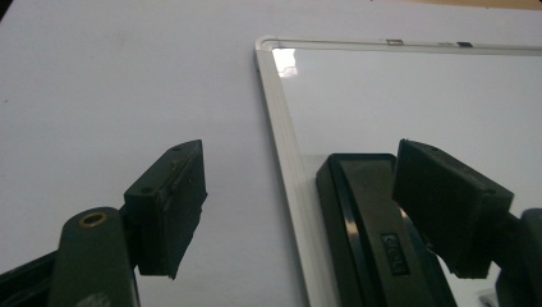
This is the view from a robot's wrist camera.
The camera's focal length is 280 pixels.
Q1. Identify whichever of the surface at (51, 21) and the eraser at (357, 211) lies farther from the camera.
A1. The surface at (51, 21).

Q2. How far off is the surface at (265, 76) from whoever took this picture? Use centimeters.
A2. 24.4cm.

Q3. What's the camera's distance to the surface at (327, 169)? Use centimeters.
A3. 17.3cm.

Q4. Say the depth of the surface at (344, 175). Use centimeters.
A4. 16.7cm.

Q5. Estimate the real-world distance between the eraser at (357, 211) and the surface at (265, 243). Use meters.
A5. 0.061m.

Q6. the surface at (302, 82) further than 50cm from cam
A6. Nope.

